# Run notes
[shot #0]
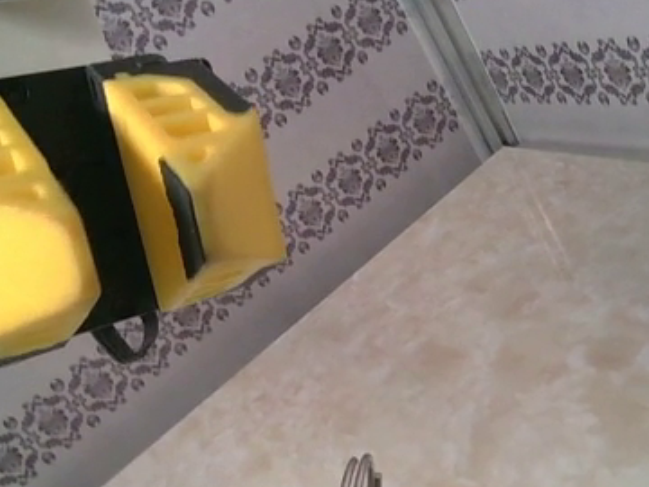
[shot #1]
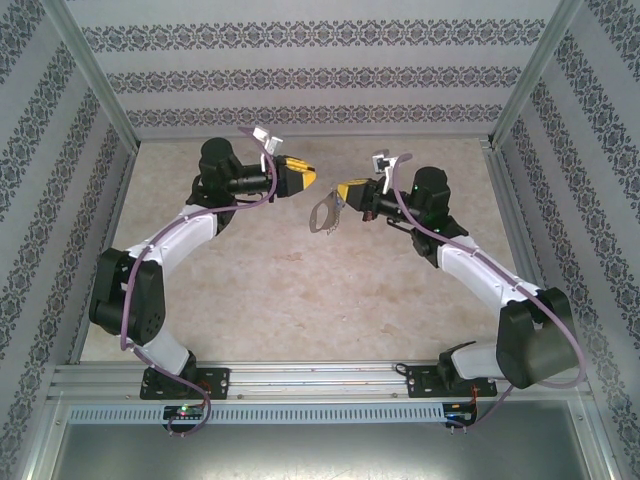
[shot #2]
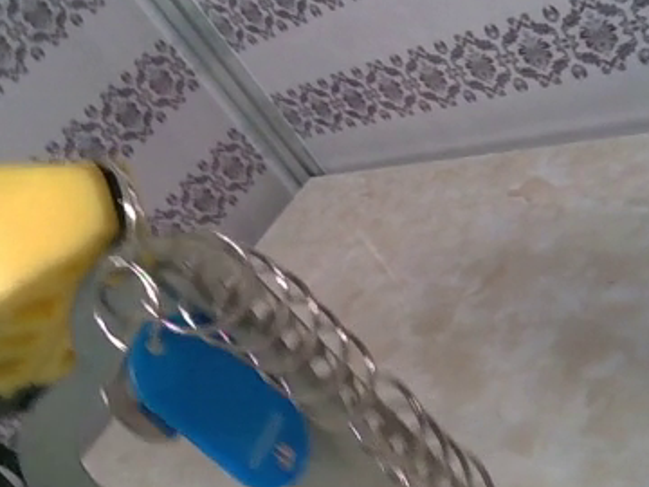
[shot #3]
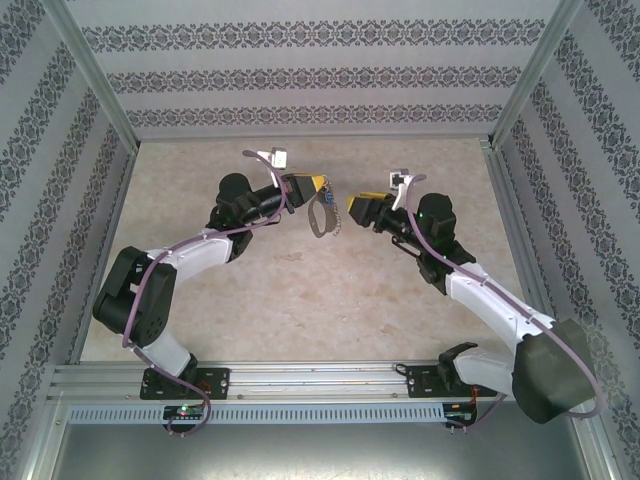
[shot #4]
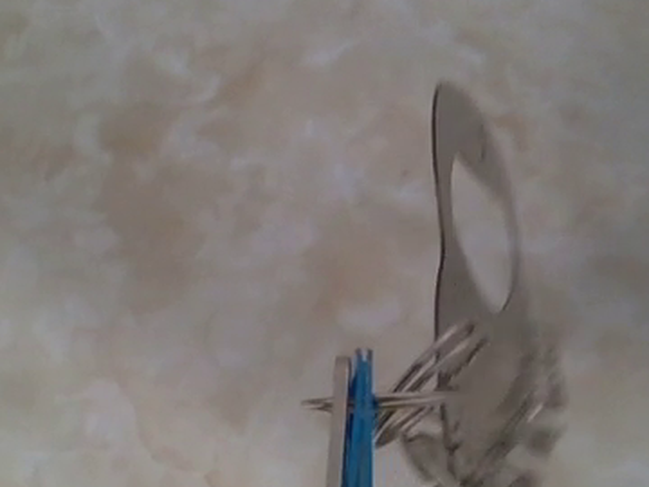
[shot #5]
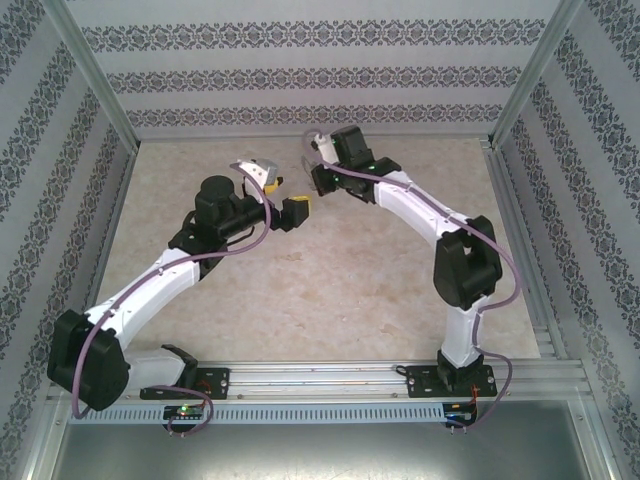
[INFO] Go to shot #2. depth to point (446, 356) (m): 0.50
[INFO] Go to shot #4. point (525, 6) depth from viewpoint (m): 0.35
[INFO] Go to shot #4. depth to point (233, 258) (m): 0.31
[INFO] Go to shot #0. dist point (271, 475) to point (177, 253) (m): 0.47
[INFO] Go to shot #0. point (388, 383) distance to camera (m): 0.60
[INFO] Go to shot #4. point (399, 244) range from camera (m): 0.30
